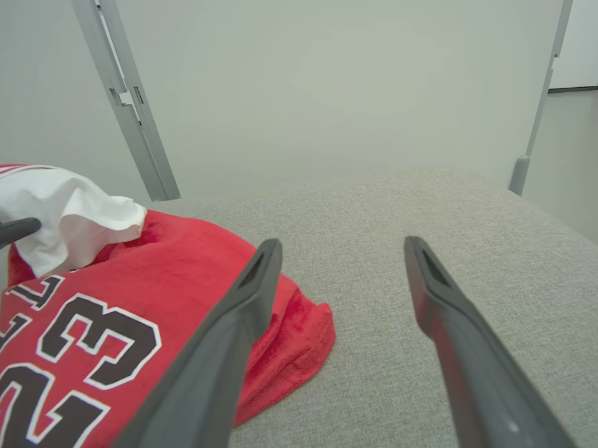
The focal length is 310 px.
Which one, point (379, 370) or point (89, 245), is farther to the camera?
point (89, 245)

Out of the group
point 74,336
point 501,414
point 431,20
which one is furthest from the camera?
point 431,20

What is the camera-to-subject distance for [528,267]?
26.9cm

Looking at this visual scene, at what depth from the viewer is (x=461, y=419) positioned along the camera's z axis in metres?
0.060

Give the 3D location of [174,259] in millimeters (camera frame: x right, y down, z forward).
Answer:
(-91, 26, 236)

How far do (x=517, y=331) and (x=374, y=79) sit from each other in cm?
63.1

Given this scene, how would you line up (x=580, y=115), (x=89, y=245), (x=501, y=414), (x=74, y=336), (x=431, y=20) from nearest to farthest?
(x=501, y=414) → (x=74, y=336) → (x=89, y=245) → (x=431, y=20) → (x=580, y=115)

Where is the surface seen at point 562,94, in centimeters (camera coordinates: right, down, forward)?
(313.6, -154.9, 325.2)

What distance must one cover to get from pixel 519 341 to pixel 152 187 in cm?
79.4

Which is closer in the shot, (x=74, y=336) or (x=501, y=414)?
(x=501, y=414)

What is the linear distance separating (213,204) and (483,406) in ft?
1.388

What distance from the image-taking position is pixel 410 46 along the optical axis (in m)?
0.658

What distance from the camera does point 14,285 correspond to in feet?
0.799

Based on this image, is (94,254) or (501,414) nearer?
(501,414)

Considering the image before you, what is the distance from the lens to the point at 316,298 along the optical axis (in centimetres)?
26.2

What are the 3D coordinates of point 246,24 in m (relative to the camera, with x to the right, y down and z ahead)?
(-0.106, -0.402, 0.620)

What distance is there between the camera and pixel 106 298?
0.701ft

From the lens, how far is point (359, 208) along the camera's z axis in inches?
15.25

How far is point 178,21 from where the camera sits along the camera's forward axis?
2.000 ft

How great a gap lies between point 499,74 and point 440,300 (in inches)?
34.41

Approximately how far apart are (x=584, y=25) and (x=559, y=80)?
0.571 metres

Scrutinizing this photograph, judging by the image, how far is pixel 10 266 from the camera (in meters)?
0.255

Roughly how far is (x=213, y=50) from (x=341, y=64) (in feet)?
0.884
